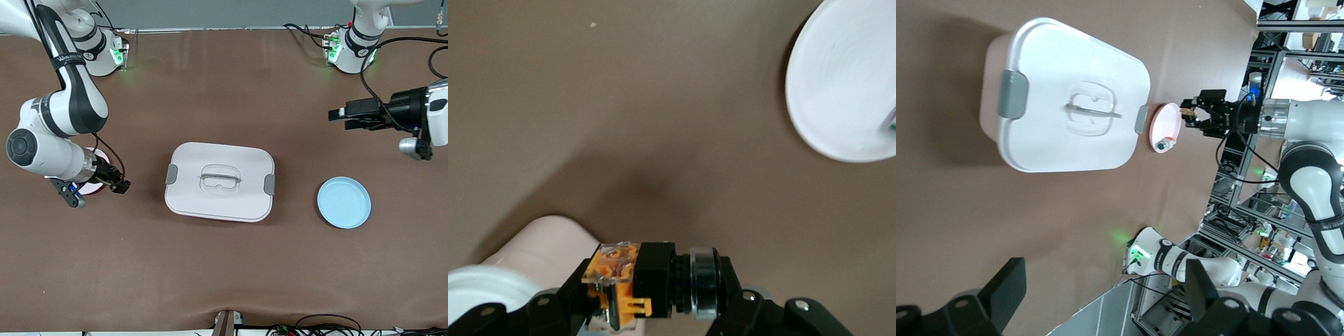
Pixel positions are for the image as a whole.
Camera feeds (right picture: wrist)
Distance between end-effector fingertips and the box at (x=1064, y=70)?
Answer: 35.3 centimetres
